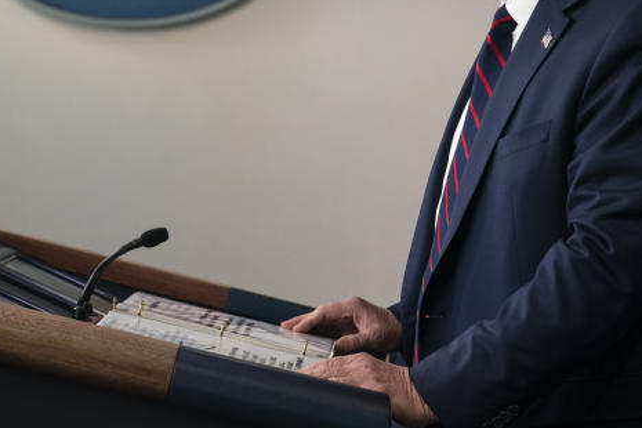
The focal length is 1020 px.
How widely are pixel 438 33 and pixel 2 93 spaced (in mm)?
1352

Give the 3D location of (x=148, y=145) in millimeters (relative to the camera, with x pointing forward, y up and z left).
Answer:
(3154, 212, 532)

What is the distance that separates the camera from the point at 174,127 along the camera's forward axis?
124 inches

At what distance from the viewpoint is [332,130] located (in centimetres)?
316

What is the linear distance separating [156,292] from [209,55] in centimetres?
161

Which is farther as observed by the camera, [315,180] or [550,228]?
[315,180]

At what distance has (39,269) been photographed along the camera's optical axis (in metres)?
1.57

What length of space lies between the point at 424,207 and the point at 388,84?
1.67 meters

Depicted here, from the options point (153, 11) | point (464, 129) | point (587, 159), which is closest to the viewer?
point (587, 159)

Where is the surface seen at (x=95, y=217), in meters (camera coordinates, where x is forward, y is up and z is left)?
(3.16, -0.01, 0.69)

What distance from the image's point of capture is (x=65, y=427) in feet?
3.38

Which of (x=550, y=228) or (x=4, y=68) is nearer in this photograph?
(x=550, y=228)

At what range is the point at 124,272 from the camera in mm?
1631

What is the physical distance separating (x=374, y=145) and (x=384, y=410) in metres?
2.22

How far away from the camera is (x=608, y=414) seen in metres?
1.24

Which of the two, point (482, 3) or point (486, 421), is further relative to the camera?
point (482, 3)

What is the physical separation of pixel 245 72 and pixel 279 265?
61 centimetres

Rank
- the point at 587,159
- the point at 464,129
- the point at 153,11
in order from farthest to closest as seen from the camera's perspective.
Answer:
the point at 153,11, the point at 464,129, the point at 587,159

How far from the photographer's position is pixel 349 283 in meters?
3.20

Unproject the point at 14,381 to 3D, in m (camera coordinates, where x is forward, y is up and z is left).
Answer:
(1.03, -0.17, 0.30)

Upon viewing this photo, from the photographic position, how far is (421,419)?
1.14 m

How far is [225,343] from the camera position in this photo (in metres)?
1.25

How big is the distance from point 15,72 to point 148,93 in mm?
406
